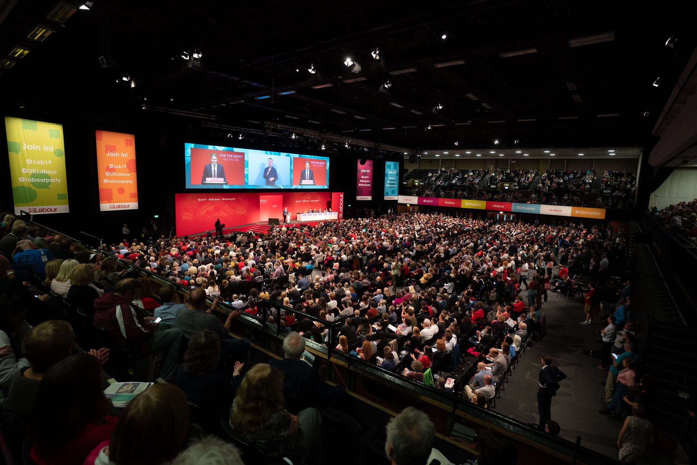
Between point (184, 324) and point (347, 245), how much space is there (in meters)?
10.5

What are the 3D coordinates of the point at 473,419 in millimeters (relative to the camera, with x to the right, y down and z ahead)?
(953, 1427, 2529)

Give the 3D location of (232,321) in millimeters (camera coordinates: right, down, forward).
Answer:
(-1382, 1068, 3971)

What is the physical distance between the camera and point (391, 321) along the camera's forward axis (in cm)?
696

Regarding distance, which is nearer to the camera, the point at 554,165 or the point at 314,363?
the point at 314,363

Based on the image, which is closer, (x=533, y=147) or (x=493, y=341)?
(x=493, y=341)

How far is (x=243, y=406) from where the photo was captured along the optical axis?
177cm

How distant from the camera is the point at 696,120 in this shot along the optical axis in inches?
239

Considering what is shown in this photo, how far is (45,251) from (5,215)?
4.36 meters

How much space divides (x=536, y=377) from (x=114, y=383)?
6836 mm

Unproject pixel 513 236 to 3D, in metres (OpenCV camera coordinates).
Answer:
(8.77, 0.23, 17.66)

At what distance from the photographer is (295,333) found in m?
2.63

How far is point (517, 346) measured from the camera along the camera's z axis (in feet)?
20.5

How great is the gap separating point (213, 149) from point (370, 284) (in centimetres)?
1225

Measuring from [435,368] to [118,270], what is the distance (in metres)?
5.48

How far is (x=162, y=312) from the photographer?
3.29 m

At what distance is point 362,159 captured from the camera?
24.3 meters

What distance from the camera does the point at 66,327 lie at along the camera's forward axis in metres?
1.76

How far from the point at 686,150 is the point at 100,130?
20.0 m

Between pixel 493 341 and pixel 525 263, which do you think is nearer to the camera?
pixel 493 341

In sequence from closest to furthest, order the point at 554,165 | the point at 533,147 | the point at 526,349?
the point at 526,349 → the point at 533,147 → the point at 554,165

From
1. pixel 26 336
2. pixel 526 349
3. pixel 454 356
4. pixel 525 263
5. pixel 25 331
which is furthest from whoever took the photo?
pixel 525 263

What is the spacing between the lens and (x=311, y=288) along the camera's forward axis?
8508 millimetres
